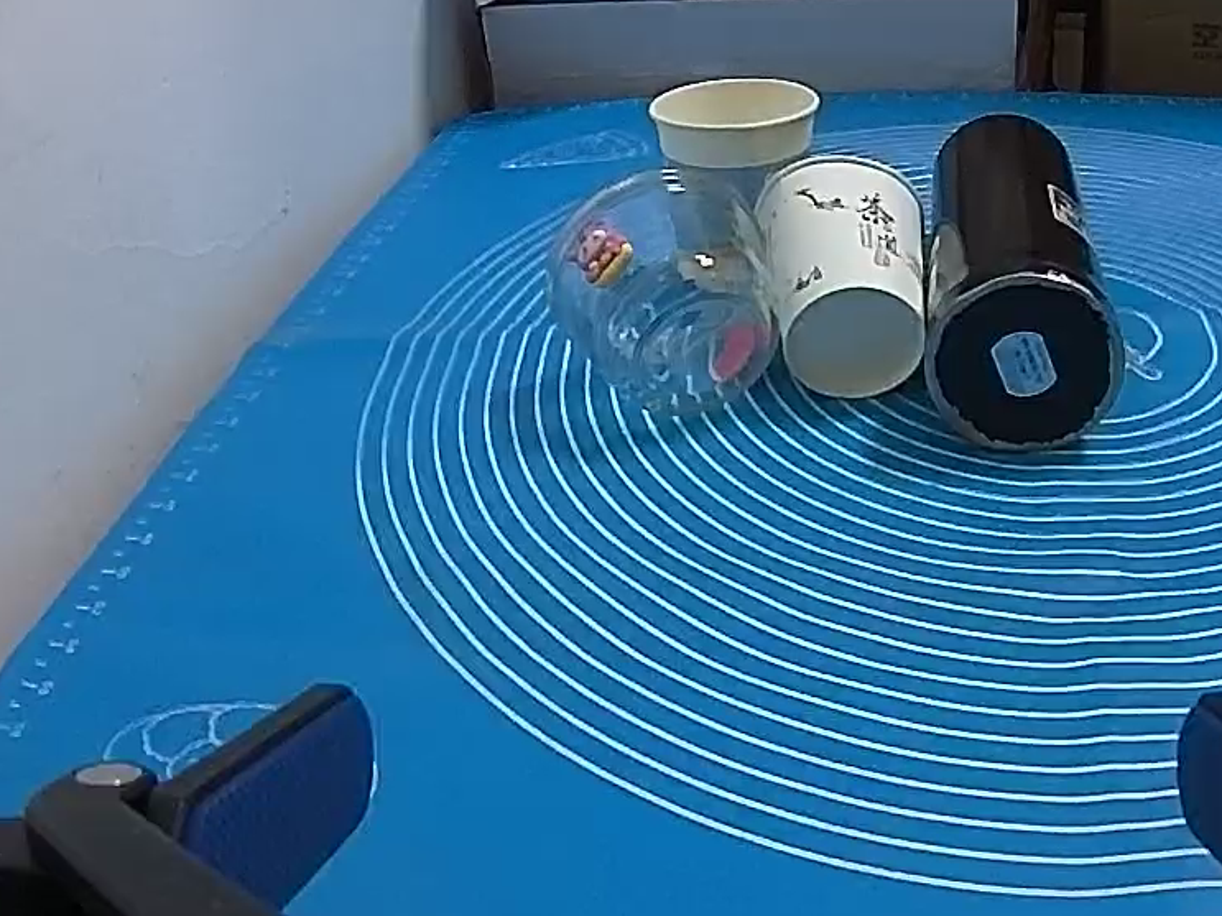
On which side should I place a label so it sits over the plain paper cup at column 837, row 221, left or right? Right.
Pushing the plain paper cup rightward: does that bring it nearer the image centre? No.
